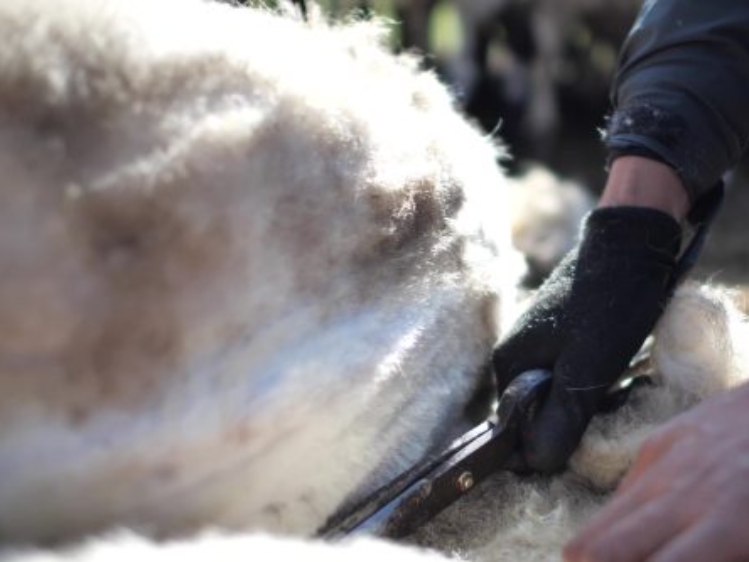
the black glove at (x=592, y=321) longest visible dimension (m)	0.205
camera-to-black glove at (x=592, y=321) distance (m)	0.887
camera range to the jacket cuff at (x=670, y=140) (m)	0.933
